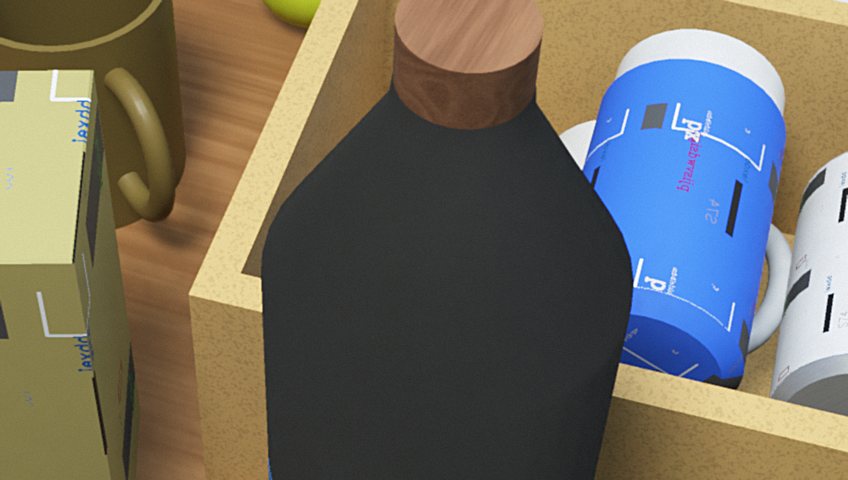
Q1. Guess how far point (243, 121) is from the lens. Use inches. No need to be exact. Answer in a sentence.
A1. Point (243, 121) sits about 30 inches away.

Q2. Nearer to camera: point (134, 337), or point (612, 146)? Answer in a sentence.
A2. That would be point (612, 146).

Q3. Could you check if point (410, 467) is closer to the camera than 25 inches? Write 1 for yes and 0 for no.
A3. 1

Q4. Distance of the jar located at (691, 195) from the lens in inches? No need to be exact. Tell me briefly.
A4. Approximately 22 inches.

